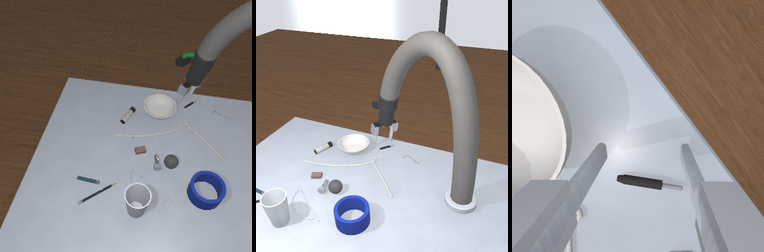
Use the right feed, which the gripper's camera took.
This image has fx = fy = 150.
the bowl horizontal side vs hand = left
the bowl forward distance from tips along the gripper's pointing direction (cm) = 1.7
